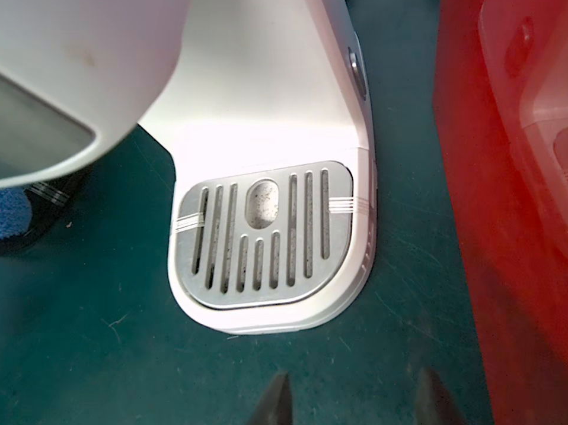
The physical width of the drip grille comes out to 7 cm.
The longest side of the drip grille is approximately 11 cm.
